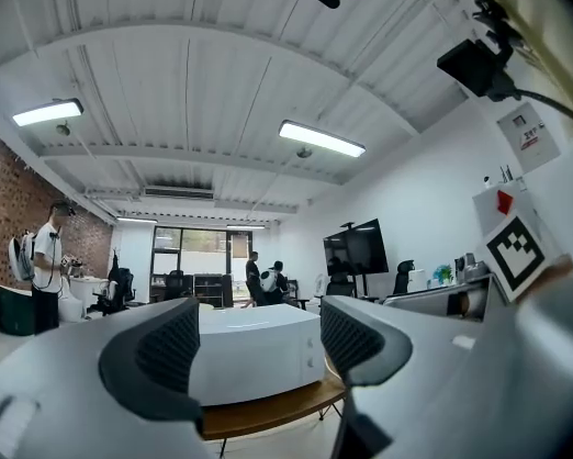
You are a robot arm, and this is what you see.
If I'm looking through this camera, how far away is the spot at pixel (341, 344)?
7 centimetres.
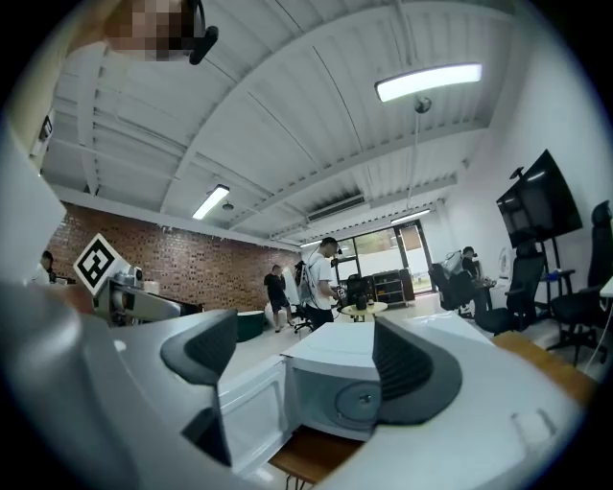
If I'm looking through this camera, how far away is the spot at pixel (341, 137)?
188 centimetres.
